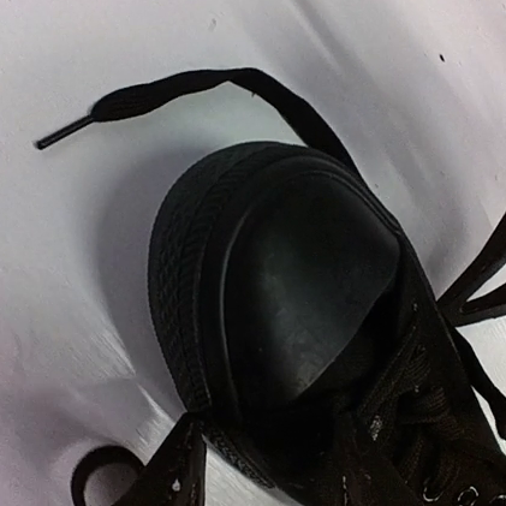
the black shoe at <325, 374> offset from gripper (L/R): right: 1.1 cm
